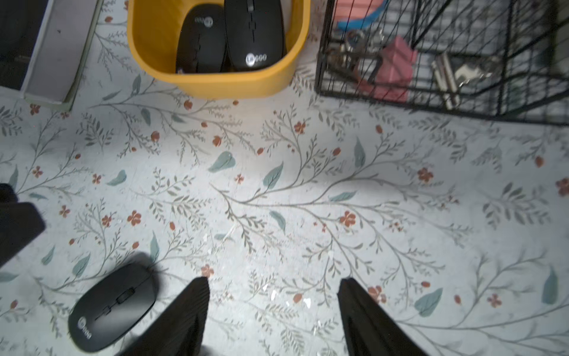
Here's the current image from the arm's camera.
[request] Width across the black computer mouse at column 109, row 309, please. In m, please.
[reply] 0.057 m, roughly.
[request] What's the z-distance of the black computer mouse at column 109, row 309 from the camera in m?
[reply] The camera is 0.202 m from the black computer mouse at column 109, row 309.
